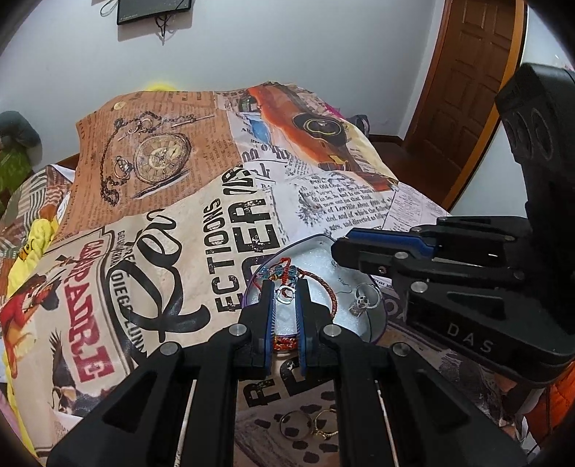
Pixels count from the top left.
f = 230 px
> Which has the larger depth value, the point at column 293, row 352 or the point at column 222, row 119? Format: JSON
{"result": "point at column 222, row 119"}
> Of the point at column 170, row 223 and the point at column 250, row 77, which has the smaller depth? Format: JSON
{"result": "point at column 170, row 223"}
> Quick one: depth of the point at column 170, row 71? Measure in cm. Round it. Format: JSON
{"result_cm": 87}
> How far off is the point at column 105, row 156 from whoever took this picture? Measure in cm. Round it. Format: JSON
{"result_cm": 34}
> Estimate depth: the point at column 271, row 109. Measure in cm. Round it. Format: JSON
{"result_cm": 59}
